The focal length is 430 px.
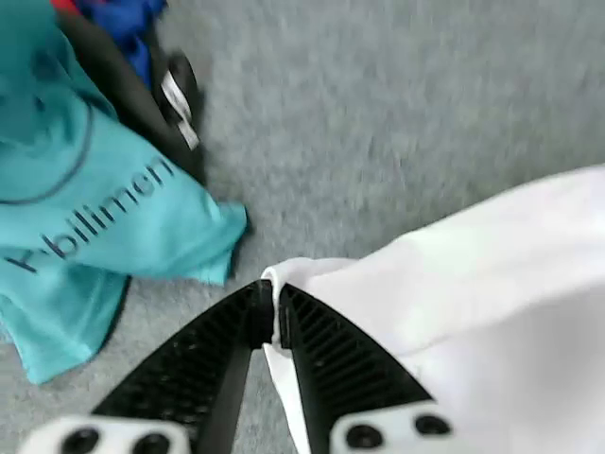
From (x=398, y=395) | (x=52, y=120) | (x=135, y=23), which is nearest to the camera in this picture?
(x=398, y=395)

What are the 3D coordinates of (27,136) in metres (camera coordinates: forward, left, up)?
(0.239, 0.146, 0.046)

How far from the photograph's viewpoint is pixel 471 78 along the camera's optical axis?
11.66 inches

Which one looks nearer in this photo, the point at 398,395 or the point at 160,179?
the point at 398,395

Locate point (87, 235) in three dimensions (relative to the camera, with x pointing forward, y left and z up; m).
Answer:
(0.259, 0.122, -0.009)

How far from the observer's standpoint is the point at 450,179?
0.291 meters

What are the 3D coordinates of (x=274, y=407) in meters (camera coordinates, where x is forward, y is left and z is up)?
(0.284, 0.011, -0.123)

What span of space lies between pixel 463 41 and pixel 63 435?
1.047 feet

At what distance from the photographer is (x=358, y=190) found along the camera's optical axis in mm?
296

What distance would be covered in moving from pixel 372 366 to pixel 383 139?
0.228m

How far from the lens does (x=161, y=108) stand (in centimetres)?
30.8

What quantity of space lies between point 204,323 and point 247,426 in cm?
21.0

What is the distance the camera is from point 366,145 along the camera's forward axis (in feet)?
0.980

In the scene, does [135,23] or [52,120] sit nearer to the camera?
[52,120]

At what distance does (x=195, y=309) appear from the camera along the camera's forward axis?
300 millimetres

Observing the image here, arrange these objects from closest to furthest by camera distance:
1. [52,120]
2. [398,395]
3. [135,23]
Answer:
1. [398,395]
2. [52,120]
3. [135,23]

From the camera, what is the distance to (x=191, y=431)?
76 millimetres

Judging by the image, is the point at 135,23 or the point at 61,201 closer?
the point at 61,201

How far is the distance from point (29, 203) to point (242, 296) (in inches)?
7.57

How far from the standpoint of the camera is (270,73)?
310 mm

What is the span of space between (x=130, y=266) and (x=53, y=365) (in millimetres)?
104

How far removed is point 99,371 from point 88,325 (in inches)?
1.32

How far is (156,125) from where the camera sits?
0.294 m
